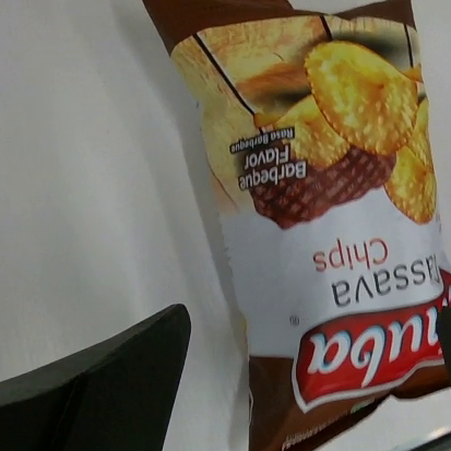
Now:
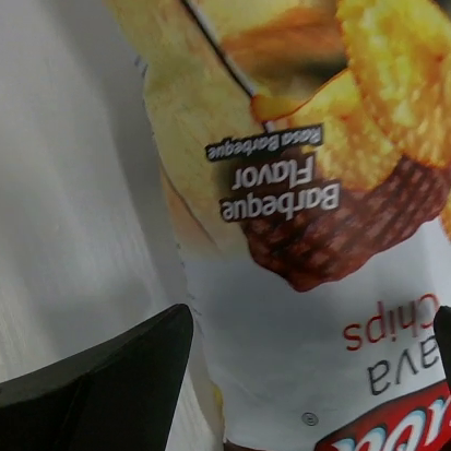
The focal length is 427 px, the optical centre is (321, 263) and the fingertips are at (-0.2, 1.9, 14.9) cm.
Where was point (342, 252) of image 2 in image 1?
[310, 204]
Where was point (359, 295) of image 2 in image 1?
[324, 233]
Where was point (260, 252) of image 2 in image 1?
[260, 206]
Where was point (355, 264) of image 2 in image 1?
[319, 212]
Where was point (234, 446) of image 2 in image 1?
[253, 358]
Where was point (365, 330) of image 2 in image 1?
[329, 257]
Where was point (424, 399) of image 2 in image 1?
[381, 319]
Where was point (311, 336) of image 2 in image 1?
[292, 259]
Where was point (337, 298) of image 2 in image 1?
[308, 234]
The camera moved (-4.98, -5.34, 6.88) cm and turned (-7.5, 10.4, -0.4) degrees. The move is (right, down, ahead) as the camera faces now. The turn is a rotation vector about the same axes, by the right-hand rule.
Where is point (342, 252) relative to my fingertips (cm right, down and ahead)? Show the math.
Match in image 1: (310, 204)
Lens distortion: small
Corrected for the turn = (310, 204) rotated by (7.5, -10.4, 0.4) degrees = (230, 143)
Shift in x = 230 − 342 = -112 px
Pixels from centre = 230 − 321 = -91 px
Depth = (focal length × move right − pixels from centre × move ahead) / shift = (427 × (-4.98) − (-91) × 6.88) / (-112) = (-2126.46 − (-626.08)) / (-112) = -1500.38 / (-112) = 13.4 cm
Right of the camera = (x − centre x) × depth / focal length = (342 − 321) × 13.4 / 427 = 0.7 cm
Down from the camera = (y − centre y) × depth / focal length = (252 − 263) × 13.4 / 427 = -0.3 cm
Offset = (right, down, depth) − fingertips = (0.7, -0.3, 13.4) − (-0.2, 1.9, 14.9) = (0.9, -2.2, -1.5) cm
Between the fingers? no
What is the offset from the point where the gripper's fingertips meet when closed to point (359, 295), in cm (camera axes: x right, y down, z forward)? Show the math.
Match in image 1: (324, 233)
Lens distortion: small
Corrected for the turn = (324, 233) rotated by (7.5, -10.4, 0.4) degrees = (245, 175)
Shift in y = 175 − 295 = -120 px
Pixels from centre = 175 − 263 = -88 px
Depth = (focal length × move down − pixels from centre × move ahead) / shift = (427 × (-5.34) − (-88) × 6.88) / (-120) = (-2280.18 − (-605.44)) / (-120) = -1674.74 / (-120) = 14.0 cm
Right of the camera = (x − centre x) × depth / focal length = (359 − 321) × 14.0 / 427 = 1.2 cm
Down from the camera = (y − centre y) × depth / focal length = (295 − 263) × 14.0 / 427 = 1.0 cm
Offset = (right, down, depth) − fingertips = (1.2, 1.0, 14.0) − (-0.2, 1.9, 14.9) = (1.4, -0.9, -0.9) cm
Between the fingers? maybe
